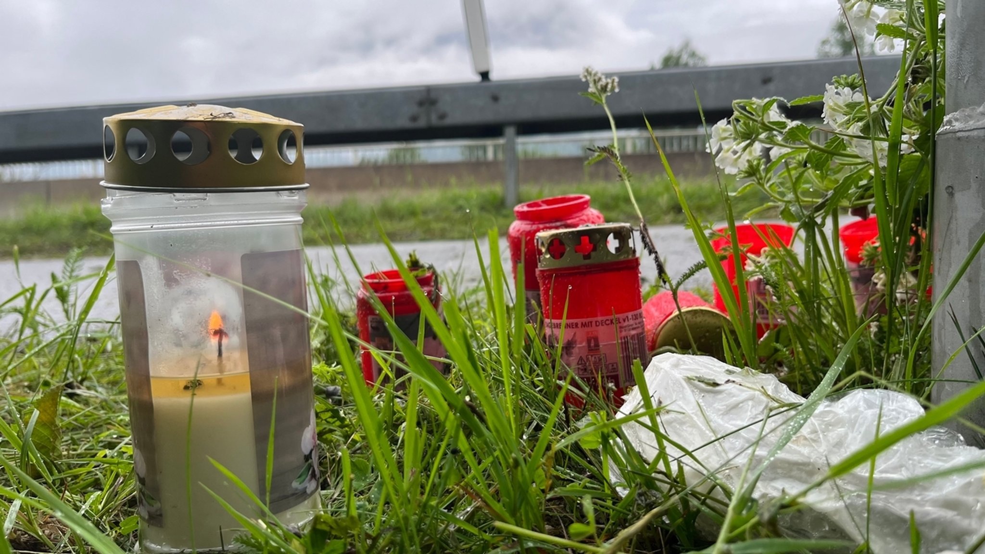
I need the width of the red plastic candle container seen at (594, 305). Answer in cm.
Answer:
6.6 centimeters
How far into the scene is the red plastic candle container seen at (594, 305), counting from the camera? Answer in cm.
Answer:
58.6 centimeters
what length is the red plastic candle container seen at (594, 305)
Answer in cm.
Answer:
12.0 centimeters
